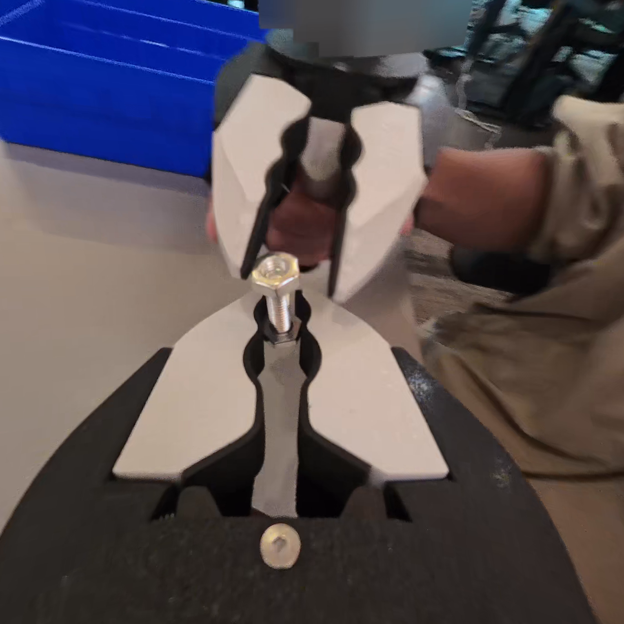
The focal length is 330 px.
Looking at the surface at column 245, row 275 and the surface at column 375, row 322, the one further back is the surface at column 375, row 322.
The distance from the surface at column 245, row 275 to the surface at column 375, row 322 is 21.6 centimetres.
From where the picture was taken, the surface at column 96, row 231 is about 28.5 centimetres away.
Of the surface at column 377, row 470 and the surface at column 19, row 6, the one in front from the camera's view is the surface at column 377, row 470.
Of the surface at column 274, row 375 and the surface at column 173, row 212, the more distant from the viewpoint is the surface at column 173, row 212.
